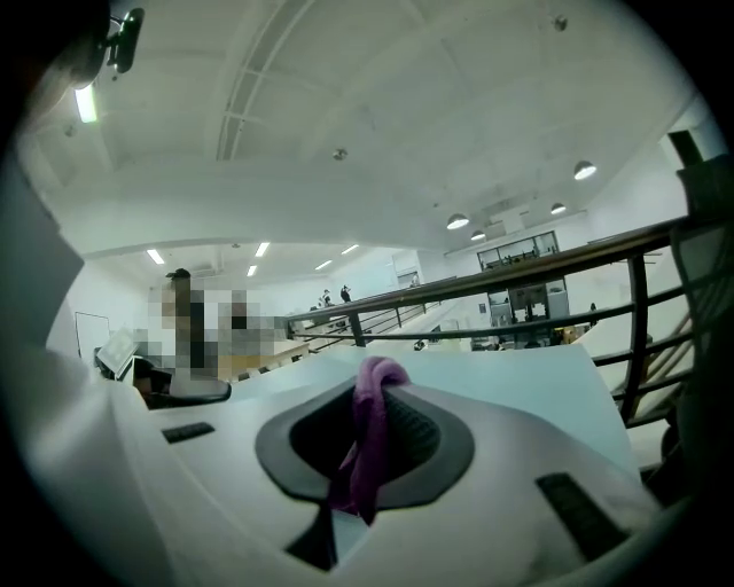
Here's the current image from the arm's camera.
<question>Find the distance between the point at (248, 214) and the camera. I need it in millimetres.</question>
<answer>The point at (248, 214) sits about 2008 mm away.</answer>
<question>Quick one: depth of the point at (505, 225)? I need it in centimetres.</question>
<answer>Approximately 451.2 cm.</answer>
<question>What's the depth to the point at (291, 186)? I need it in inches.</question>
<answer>I'd estimate 95.4 in.</answer>
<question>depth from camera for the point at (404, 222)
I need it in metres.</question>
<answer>4.306 m.</answer>
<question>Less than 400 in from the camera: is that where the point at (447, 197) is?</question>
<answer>yep</answer>
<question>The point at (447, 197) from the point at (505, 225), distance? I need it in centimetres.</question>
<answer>My estimate is 234.4 cm.</answer>
